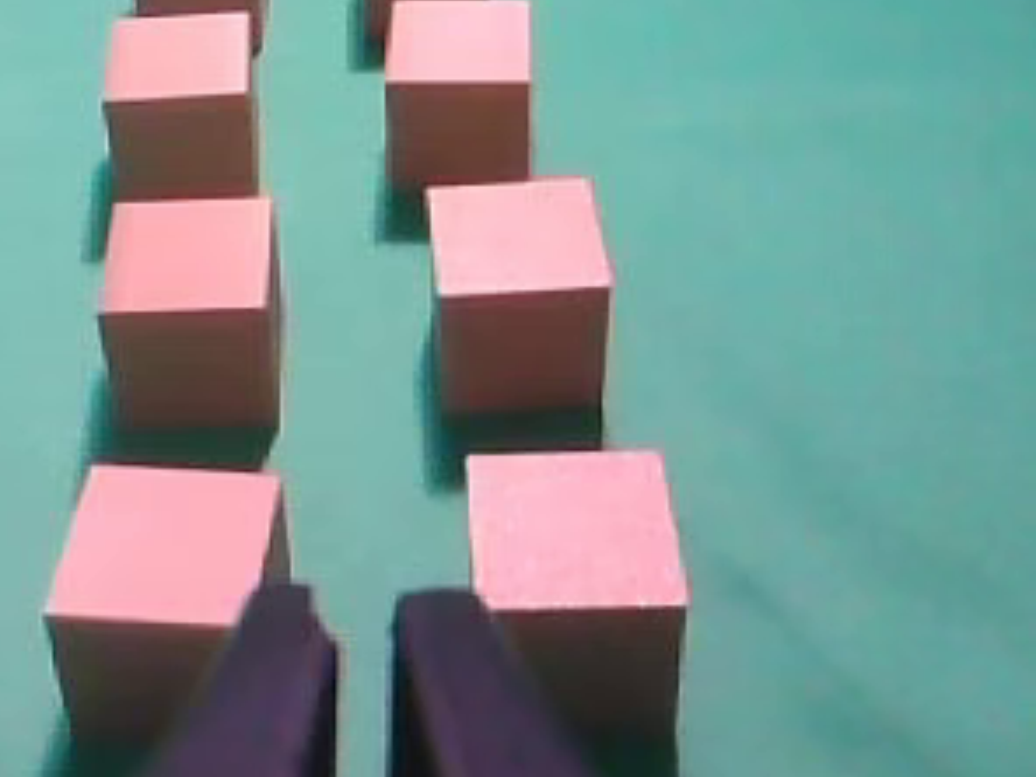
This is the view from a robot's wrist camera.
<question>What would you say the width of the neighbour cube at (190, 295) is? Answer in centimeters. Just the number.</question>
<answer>3.1</answer>
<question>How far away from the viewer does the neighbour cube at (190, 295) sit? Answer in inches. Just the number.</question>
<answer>11.8</answer>
